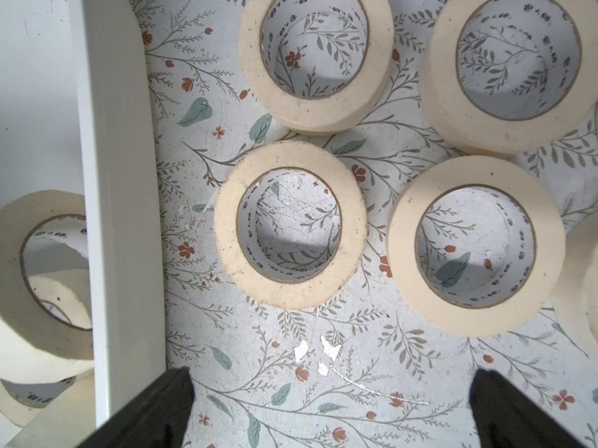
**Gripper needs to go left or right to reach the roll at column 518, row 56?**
Right.

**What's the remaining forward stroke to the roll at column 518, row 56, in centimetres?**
20.3 centimetres.

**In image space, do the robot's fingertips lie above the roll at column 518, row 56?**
No.

